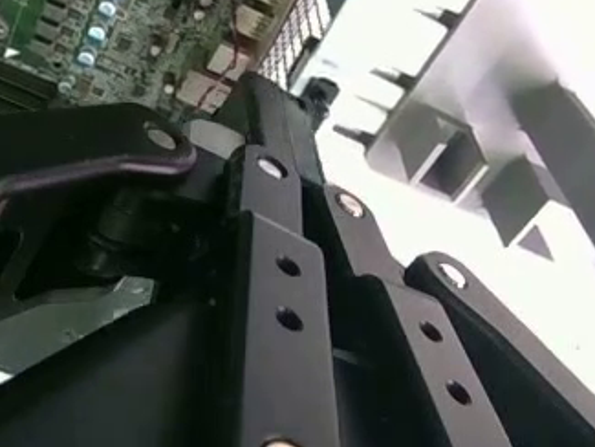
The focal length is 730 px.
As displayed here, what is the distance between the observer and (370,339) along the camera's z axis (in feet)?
0.334

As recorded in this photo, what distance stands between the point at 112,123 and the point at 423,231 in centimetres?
35.9

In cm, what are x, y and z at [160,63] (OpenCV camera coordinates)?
(-6.9, -8.0, 35.4)

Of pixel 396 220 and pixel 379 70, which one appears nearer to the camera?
pixel 379 70

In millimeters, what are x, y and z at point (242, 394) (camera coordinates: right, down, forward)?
(-6, 17, 72)

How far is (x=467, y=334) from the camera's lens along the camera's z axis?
11.8 cm

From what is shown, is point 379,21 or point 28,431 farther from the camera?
point 379,21

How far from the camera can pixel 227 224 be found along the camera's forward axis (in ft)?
0.345

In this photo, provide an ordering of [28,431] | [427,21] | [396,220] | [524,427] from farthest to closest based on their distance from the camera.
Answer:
[396,220], [427,21], [524,427], [28,431]

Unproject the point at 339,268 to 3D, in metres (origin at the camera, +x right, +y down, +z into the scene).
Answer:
(0.006, 0.007, 0.115)

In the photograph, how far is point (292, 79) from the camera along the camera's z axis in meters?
0.209

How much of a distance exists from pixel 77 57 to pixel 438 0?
182 millimetres

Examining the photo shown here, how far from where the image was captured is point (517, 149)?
0.412m

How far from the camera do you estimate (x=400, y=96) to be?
395mm

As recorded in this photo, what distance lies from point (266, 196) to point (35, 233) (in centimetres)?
3.6

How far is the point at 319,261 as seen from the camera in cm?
10.4

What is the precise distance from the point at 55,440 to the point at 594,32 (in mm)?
369

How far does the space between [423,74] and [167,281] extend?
293 mm

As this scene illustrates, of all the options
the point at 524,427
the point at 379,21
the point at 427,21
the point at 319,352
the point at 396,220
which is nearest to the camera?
the point at 319,352

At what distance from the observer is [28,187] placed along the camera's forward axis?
89mm

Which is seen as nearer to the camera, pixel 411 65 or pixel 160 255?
pixel 160 255

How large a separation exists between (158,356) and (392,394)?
0.097 feet

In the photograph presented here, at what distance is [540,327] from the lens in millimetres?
506
